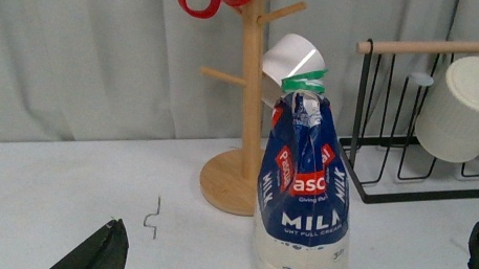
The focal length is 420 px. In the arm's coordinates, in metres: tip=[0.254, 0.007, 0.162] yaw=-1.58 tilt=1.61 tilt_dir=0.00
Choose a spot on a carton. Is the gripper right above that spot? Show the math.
Carton: at (303, 224)
Spot straight below the gripper: below the image
Offset right in the image ≈ 0.029 m
Offset up in the image ≈ 0.138 m
Image right, in the arm's axes = (cos(yaw), sin(yaw)) = (cos(-1.58), sin(-1.58)) = (-0.009, -1.000)
Image up, in the arm's axes = (-sin(yaw), cos(yaw)) = (1.000, -0.009)
Move = offset right × image right + offset up × image up = 0.029 × (-0.009, -1.000) + 0.138 × (1.000, -0.009) = (0.138, -0.030) m
Target = tip + move = (0.254, 0.007) + (0.138, -0.030) = (0.392, -0.023) m
Length of the move = √(0.138² + (-0.030)²) = 0.141 m
Lined up (within 0.02 m)? 0.141 ≥ 0.02, so no
